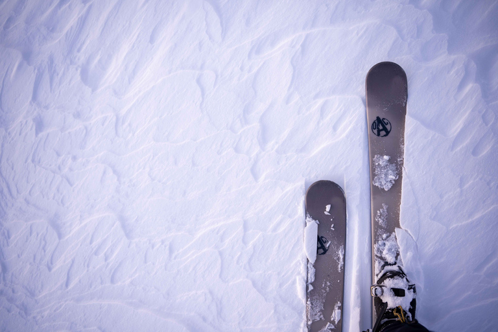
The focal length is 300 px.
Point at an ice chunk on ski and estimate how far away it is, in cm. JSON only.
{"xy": [310, 238], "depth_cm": 92.8}
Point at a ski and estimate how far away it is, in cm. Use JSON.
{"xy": [385, 163], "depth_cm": 91.8}
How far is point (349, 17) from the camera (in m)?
0.947
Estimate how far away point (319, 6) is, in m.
0.954
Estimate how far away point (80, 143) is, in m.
1.027
